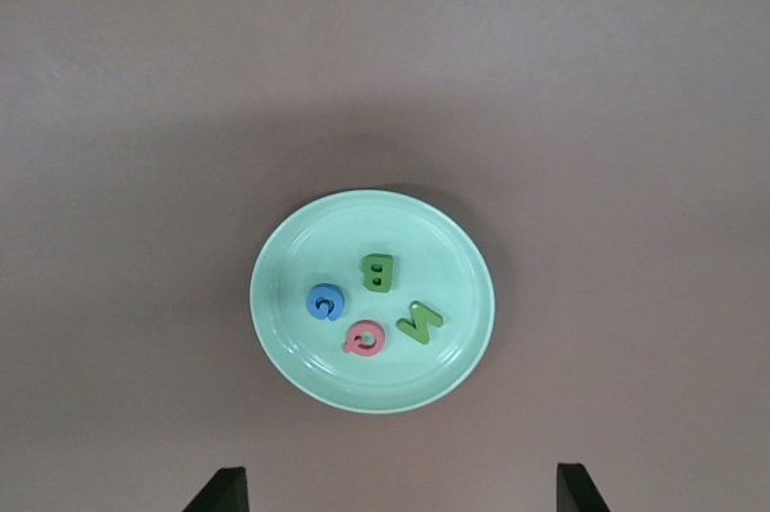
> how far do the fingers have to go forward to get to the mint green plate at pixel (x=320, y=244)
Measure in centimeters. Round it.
27 centimeters
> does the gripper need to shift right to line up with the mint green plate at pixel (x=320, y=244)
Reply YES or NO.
NO
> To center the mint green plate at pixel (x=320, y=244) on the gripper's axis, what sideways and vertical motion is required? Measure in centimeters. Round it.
left 8 centimeters / up 6 centimeters
